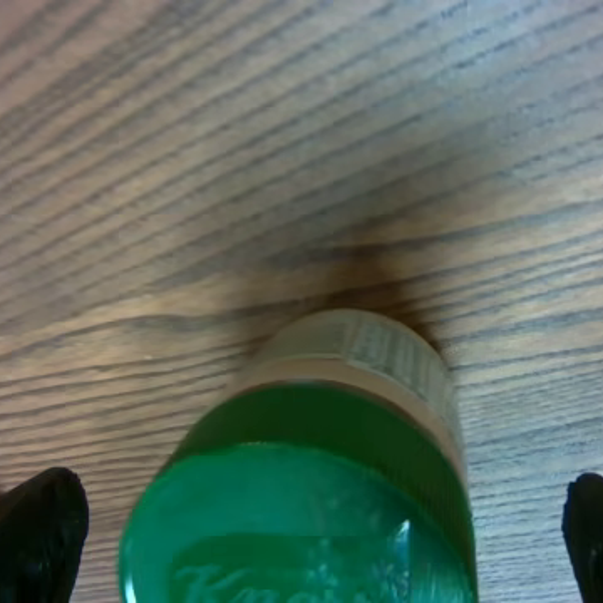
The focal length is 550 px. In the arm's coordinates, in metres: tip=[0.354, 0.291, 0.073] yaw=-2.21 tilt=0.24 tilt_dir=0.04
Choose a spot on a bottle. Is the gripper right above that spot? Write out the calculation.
Bottle: pixel (302, 510)
Spot straight below the gripper: (327, 498)
Error right in the image ≈ -0.003 m
Error up in the image ≈ 0.004 m
Image right, in the arm's axes = (cos(yaw), sin(yaw)) = (cos(-2.21), sin(-2.21)) = (-0.597, -0.803)
Image up, in the arm's axes = (-sin(yaw), cos(yaw)) = (0.803, -0.597)
Move = error right × image right + error up × image up = -0.003 × (-0.597, -0.803) + 0.004 × (0.803, -0.597) = (0.005, 0.000) m
Goal = tip + move = (0.354, 0.291) + (0.005, 0.000) = (0.359, 0.291) m
Length of the move = √(0.005² + 0.000²) = 0.005 m
Lined up (within 0.02 m)? 0.005 < 0.02, so yes
